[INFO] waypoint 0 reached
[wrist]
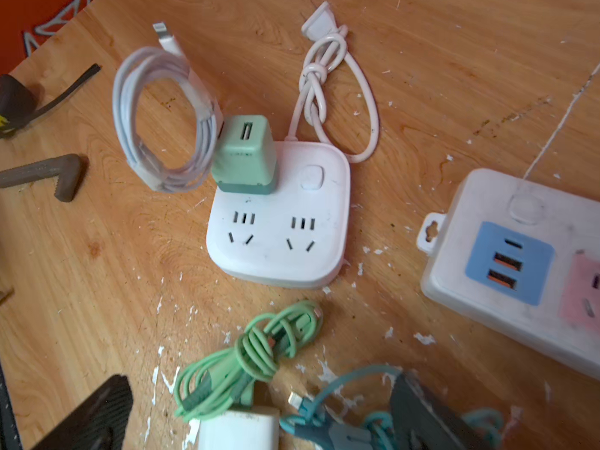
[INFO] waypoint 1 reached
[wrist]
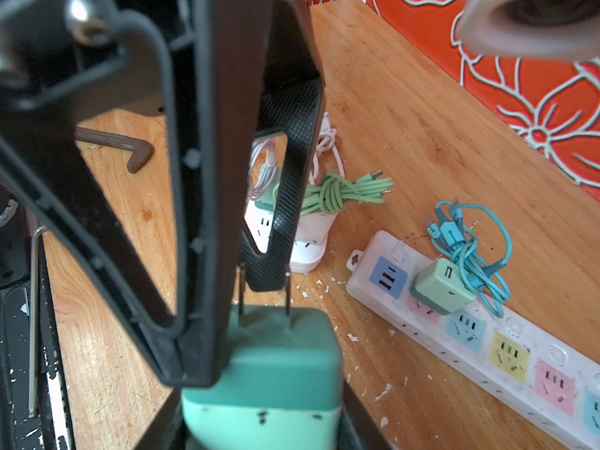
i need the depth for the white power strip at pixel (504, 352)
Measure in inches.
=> The photo places the white power strip at pixel (504, 352) at a depth of 12.3 inches.
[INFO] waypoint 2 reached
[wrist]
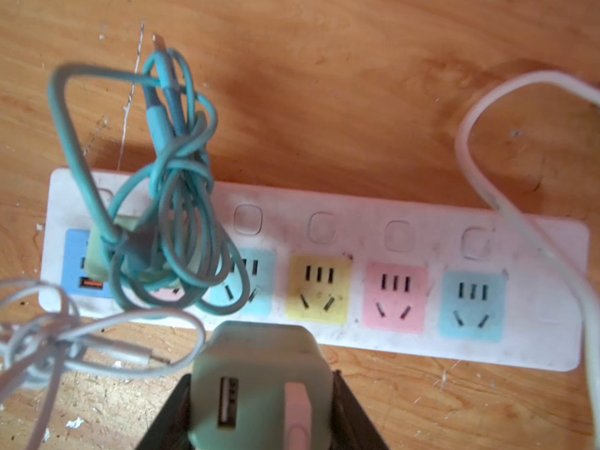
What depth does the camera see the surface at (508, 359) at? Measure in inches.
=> The camera is separated from the surface at (508, 359) by 6.9 inches.
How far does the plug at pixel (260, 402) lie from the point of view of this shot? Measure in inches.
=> The camera sees the plug at pixel (260, 402) at a depth of 3.0 inches.
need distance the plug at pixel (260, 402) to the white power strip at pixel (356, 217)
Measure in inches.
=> The vector from the plug at pixel (260, 402) to the white power strip at pixel (356, 217) has a length of 4.4 inches.
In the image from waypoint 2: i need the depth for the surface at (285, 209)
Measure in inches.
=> The distance from the camera to the surface at (285, 209) is 6.4 inches.
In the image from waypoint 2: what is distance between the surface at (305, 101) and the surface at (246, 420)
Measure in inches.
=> Going straight from the surface at (305, 101) to the surface at (246, 420) covers 6.8 inches.
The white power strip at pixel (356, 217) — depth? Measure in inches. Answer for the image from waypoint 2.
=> From the look of it, the white power strip at pixel (356, 217) is 6.6 inches from the camera.
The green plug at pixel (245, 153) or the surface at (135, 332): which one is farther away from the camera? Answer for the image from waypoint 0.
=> Between the surface at (135, 332) and the green plug at pixel (245, 153), the one that lies farther from the camera is the surface at (135, 332).
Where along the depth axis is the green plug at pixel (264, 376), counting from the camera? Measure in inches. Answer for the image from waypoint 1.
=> Seen from the camera, the green plug at pixel (264, 376) lies at a depth of 2.7 inches.
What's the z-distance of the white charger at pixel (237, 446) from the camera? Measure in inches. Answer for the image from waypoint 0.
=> The photo places the white charger at pixel (237, 446) at a depth of 6.3 inches.
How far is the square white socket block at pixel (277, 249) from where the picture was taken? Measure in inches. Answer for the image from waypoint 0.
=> The square white socket block at pixel (277, 249) has a depth from the camera of 7.5 inches.
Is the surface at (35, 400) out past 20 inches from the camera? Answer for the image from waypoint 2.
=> nope
